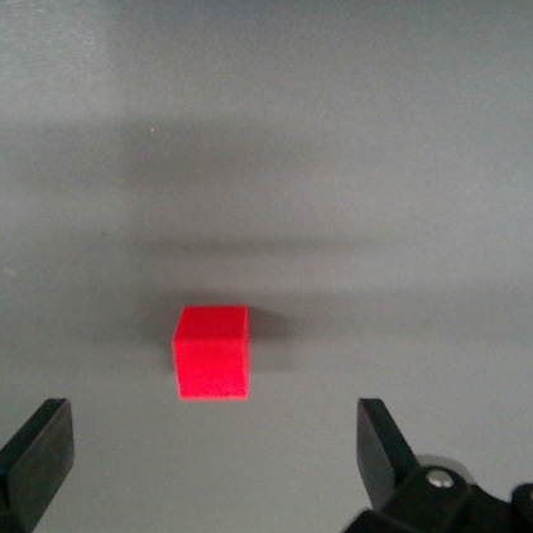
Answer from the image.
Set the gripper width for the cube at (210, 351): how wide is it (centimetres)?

3.7 cm.

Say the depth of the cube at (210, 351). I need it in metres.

0.239 m.

